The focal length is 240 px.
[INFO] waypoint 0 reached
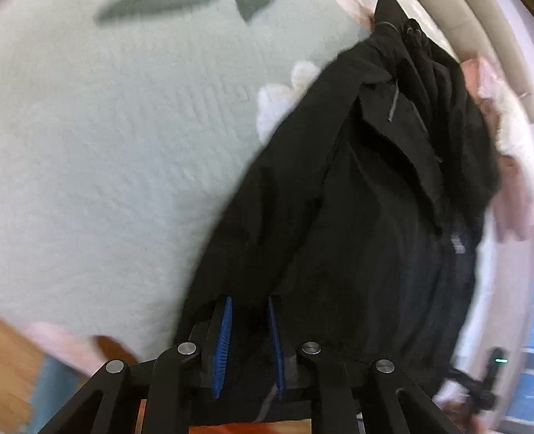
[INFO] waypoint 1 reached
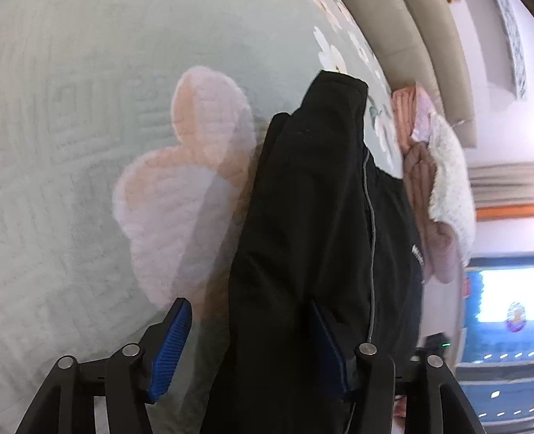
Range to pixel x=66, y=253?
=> The camera is 79 millimetres from pixel x=66, y=253.
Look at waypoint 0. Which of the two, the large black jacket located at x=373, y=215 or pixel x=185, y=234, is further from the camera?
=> The more distant is the large black jacket located at x=373, y=215.
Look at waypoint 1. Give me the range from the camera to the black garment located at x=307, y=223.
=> I'd say 127 millimetres.
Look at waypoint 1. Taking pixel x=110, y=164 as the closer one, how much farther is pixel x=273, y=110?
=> Roughly 109 millimetres farther from the camera.
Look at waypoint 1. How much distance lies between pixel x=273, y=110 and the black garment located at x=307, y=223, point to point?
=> Around 131 millimetres.
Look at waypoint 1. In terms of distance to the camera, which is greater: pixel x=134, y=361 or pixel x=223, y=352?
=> Pixel x=223, y=352 sits farther back.
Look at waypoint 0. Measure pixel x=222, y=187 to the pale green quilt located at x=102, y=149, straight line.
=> Straight line: 70 millimetres.
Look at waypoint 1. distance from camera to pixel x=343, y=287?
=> I'd estimate 119 millimetres.
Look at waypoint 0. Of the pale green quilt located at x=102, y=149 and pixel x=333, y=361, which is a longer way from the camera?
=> The pale green quilt located at x=102, y=149, it's more distant.
